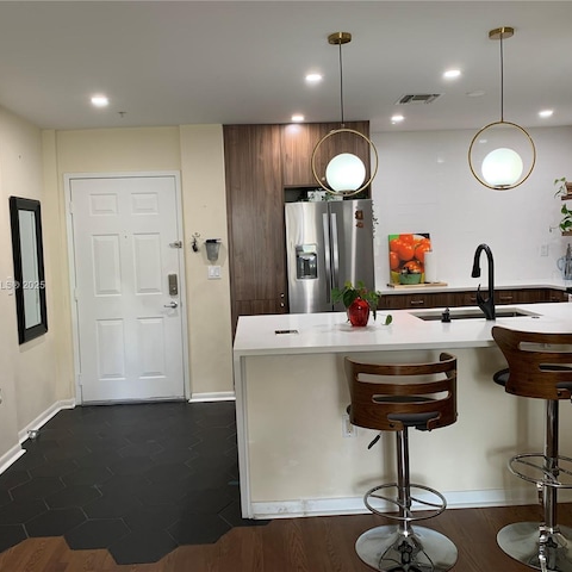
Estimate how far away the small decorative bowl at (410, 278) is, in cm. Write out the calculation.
Edges: (398, 278), (423, 278)
True size: about 25.1 cm
Apparent size = 423 - 398 = 25 px
Focal length: about 580 px
Depth = focal length * true size / apparent size = 580 * 25.1 / 25 = 582.3 cm
